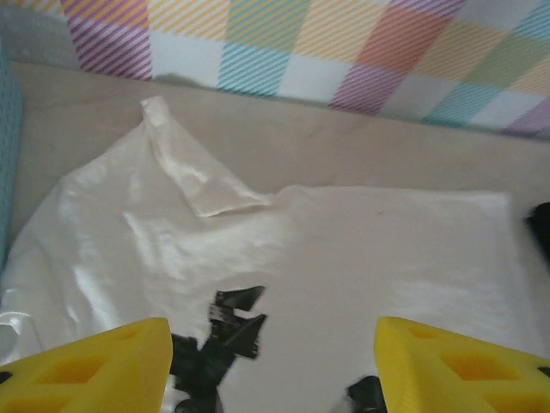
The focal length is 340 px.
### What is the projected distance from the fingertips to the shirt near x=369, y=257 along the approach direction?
292mm

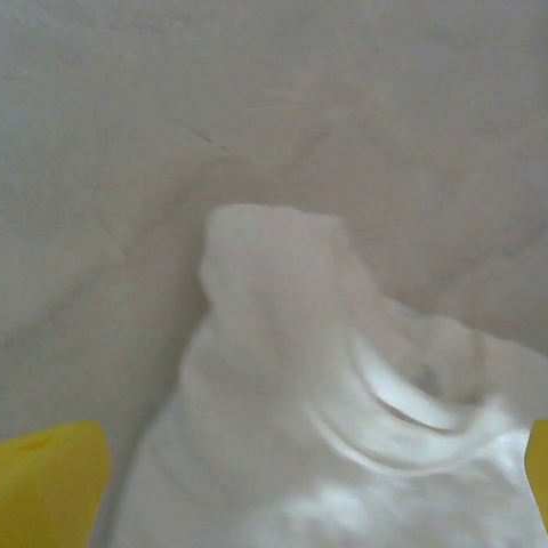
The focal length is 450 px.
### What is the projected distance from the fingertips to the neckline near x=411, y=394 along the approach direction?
99mm

